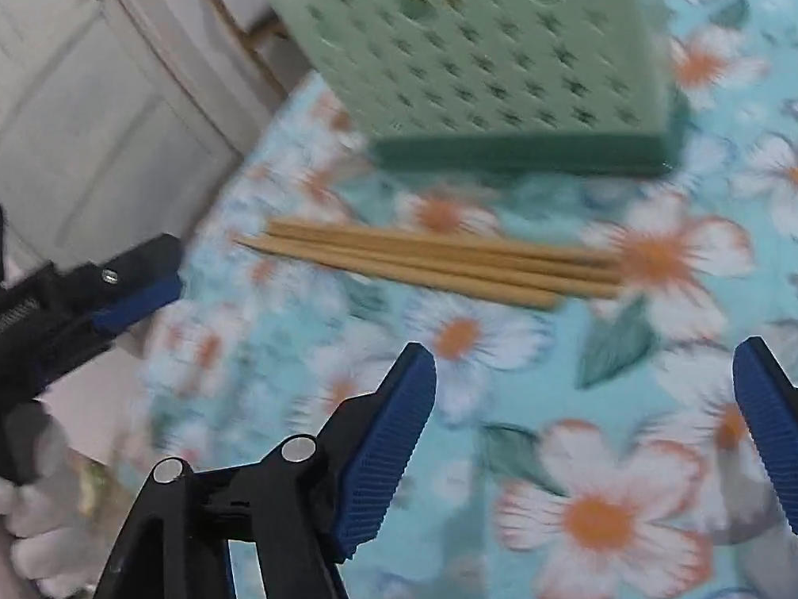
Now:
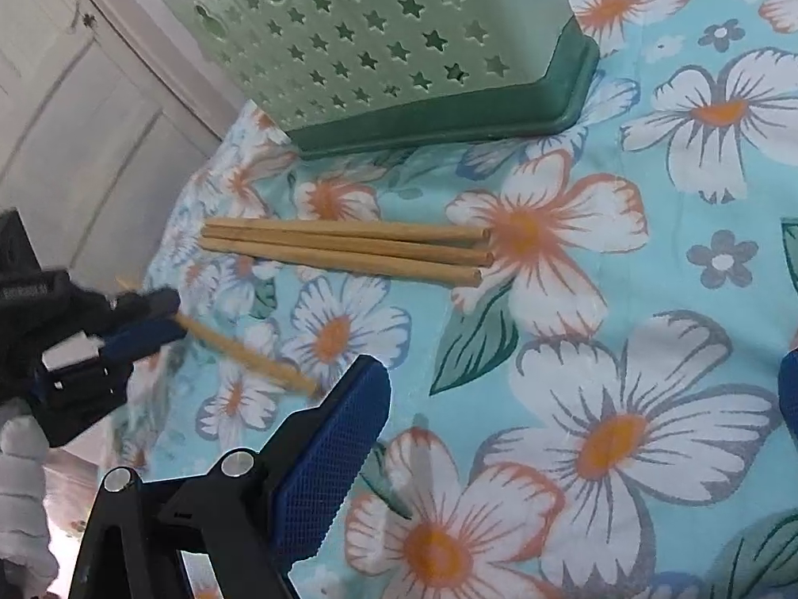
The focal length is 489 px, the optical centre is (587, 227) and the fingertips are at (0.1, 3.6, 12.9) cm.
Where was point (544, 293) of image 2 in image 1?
[675, 306]
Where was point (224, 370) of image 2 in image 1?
[317, 369]
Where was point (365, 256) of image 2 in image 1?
[499, 270]
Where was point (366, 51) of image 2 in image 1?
[500, 83]
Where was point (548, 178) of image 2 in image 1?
[668, 215]
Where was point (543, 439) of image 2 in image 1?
[686, 420]
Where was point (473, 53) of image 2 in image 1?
[610, 104]
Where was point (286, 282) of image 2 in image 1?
[395, 286]
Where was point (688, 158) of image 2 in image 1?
[782, 209]
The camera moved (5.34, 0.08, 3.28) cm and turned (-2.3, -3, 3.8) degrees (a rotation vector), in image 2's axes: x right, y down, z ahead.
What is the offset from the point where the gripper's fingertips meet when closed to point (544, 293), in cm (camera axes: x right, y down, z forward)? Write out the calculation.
Match in image 1: (675, 306)
Lens distortion: small
With the camera's turn undone = (675, 306) rotated by (2.3, 3, -3.8) degrees = (706, 280)
Shift in x = 706 - 544 = 162 px
Pixels from centre = 706 - 587 = 119 px
Depth = (focal length * move right - pixels from centre * move ahead) / shift = (489 * 5.34 - 119 * 3.28) / 162 = (2611.26 - 390.32) / 162 = 2220.94 / 162 = 13.7 cm
Right of the camera = (x - centre x) * depth / focal length = (544 - 587) * 13.7 / 489 = -1.2 cm
Down from the camera = (y - centre y) * depth / focal length = (293 - 227) * 13.7 / 489 = 1.8 cm
From the fingertips = (right, down, depth) - fingertips = (-1.2, 1.8, 13.7) - (0.1, 3.6, 12.9) = (-1.3, -1.8, 0.8) cm
If I closed now, would that point be between the fingertips? maybe
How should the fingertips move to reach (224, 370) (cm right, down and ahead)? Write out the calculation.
Match in image 1: (317, 369)
Lens distortion: too large to triangulate
Depth by eye: about 16.4 cm
Right of the camera: about -16.0 cm
Down from the camera: about 6.3 cm
From the fingertips = (right, down, depth) - fingertips = (-16.0, 6.3, 16.4) - (0.1, 3.6, 12.9) = (-16.1, 2.7, 3.5) cm
If I closed now, would that point be between the fingertips? no
